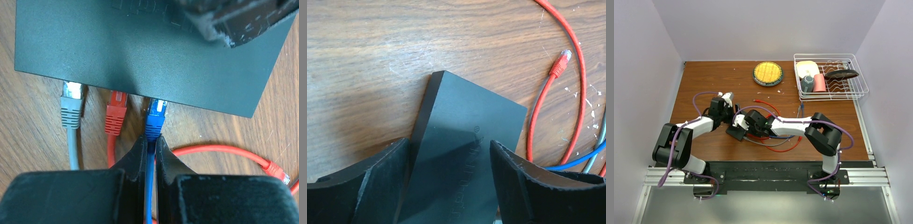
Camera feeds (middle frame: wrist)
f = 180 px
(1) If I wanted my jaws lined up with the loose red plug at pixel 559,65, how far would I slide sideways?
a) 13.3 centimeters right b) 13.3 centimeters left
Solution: a
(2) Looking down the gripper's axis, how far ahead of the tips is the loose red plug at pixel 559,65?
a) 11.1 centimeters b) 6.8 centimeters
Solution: a
